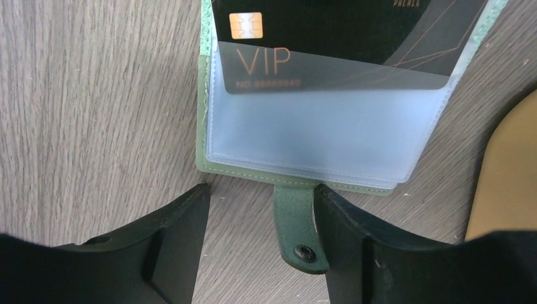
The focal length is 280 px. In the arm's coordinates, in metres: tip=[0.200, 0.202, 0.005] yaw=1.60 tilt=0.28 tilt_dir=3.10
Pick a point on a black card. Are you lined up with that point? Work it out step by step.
Black card: at (299, 44)
Spot straight below the gripper: (259, 188)
Error right in the picture ≈ 0.014 m
Error up in the picture ≈ 0.077 m
Picture right, in the arm's axes = (cos(yaw), sin(yaw)) = (cos(1.60), sin(1.60)) = (-0.029, 1.000)
Picture up, in the arm's axes = (-sin(yaw), cos(yaw)) = (-1.000, -0.029)
Move = error right · picture right + error up · picture up = 0.014 · (-0.029, 1.000) + 0.077 · (-1.000, -0.029) = (-0.077, 0.012) m
New position = tip + move = (0.200, 0.202) + (-0.077, 0.012) = (0.123, 0.214) m
Length of the move = √((-0.077)² + 0.012²) = 0.078 m
Lined up (within 0.02 m)? 0.078 ≥ 0.02, so no
